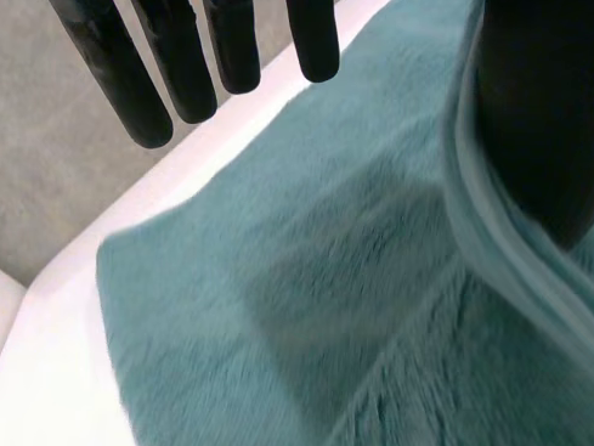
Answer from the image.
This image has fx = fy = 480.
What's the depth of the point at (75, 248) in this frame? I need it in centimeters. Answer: 57.3 centimeters
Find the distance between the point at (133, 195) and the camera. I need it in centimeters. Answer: 58.2 centimeters
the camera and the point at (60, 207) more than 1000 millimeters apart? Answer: no
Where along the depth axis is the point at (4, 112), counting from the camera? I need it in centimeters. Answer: 54.8 centimeters
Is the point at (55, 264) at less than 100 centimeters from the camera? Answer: yes
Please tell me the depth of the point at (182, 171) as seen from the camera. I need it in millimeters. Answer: 506 millimeters
